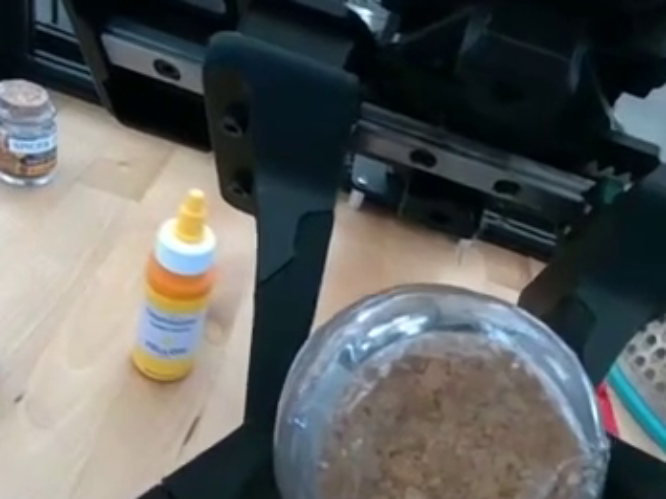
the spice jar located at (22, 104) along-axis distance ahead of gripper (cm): 32.2
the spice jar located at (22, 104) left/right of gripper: left
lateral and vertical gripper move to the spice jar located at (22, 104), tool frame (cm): 22.7 to the left, 5.1 up
